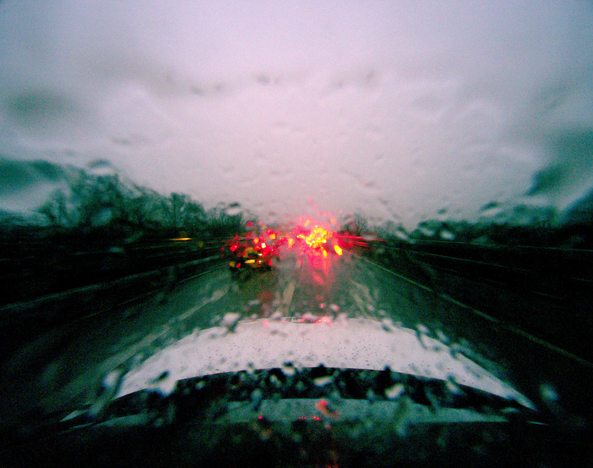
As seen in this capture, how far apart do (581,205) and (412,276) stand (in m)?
11.8

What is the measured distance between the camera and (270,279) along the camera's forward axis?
7560 millimetres

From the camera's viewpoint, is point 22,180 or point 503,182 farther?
point 22,180

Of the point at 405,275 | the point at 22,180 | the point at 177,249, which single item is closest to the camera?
the point at 405,275

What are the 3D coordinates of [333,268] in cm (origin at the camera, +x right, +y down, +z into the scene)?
(139, 153, 949)

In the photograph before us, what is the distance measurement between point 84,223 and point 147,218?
18202 mm

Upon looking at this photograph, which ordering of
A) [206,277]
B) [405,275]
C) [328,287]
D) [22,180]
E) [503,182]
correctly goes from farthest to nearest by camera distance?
[22,180], [405,275], [206,277], [328,287], [503,182]

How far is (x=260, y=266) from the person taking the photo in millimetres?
7743

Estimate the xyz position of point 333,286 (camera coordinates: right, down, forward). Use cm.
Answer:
(93, 151, 623)

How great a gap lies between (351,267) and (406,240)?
263cm

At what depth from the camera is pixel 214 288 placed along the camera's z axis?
7.36 meters

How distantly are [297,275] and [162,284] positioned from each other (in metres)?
4.30

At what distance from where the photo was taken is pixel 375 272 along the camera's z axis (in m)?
8.59

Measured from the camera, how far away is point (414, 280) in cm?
704

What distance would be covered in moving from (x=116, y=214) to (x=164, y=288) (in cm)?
2811

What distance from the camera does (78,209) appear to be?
36.5 metres

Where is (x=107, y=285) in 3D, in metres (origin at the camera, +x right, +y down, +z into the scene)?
(-6.21, 1.67, 7.12)

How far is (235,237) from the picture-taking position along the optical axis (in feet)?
25.8

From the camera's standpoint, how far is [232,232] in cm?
772

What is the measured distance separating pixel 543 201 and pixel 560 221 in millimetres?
1205

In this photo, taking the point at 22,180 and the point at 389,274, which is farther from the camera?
the point at 22,180

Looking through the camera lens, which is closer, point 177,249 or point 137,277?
point 137,277

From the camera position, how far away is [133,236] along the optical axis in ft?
100
